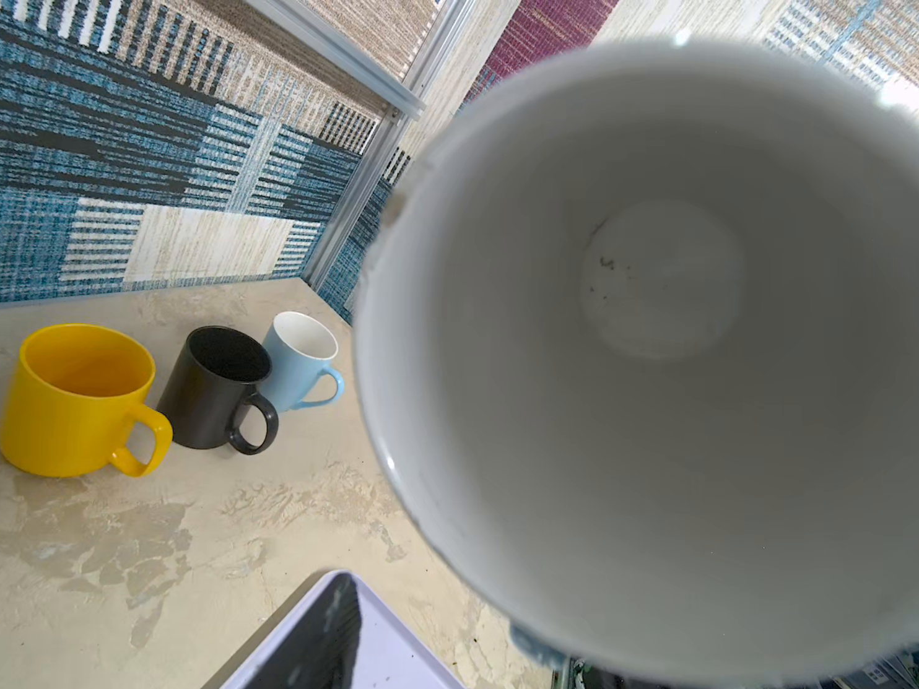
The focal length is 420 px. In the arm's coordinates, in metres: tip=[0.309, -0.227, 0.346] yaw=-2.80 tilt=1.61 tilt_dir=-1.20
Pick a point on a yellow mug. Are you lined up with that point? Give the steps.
Yellow mug: pixel (77, 398)
Going straight down, the gripper lands: below the picture
Offset right in the picture ≈ -0.211 m
Offset up in the picture ≈ 0.200 m
Picture right, in the arm's axes = (cos(yaw), sin(yaw)) = (cos(-2.80), sin(-2.80)) = (-0.942, -0.335)
Picture up, in the arm's axes = (-sin(yaw), cos(yaw)) = (0.335, -0.942)
Move = offset right · picture right + offset up · picture up = -0.211 · (-0.942, -0.335) + 0.200 · (0.335, -0.942) = (0.266, -0.118) m
Target = tip + move = (0.309, -0.227) + (0.266, -0.118) = (0.575, -0.345) m
Distance to move = √(0.266² + (-0.118)²) = 0.291 m
Lined up (within 0.02 m)? 0.291 ≥ 0.02, so no
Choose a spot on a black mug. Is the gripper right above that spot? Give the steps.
Black mug: pixel (217, 385)
Going straight down, the gripper lands: below the picture
Offset right in the picture ≈ -0.155 m
Offset up in the picture ≈ 0.286 m
Picture right, in the arm's axes = (cos(yaw), sin(yaw)) = (cos(-2.80), sin(-2.80)) = (-0.942, -0.335)
Picture up, in the arm's axes = (-sin(yaw), cos(yaw)) = (0.335, -0.942)
Move = offset right · picture right + offset up · picture up = -0.155 · (-0.942, -0.335) + 0.286 · (0.335, -0.942) = (0.242, -0.217) m
Target = tip + move = (0.309, -0.227) + (0.242, -0.217) = (0.551, -0.444) m
Distance to move = √(0.242² + (-0.217)²) = 0.325 m
Lined up (within 0.02 m)? 0.325 ≥ 0.02, so no
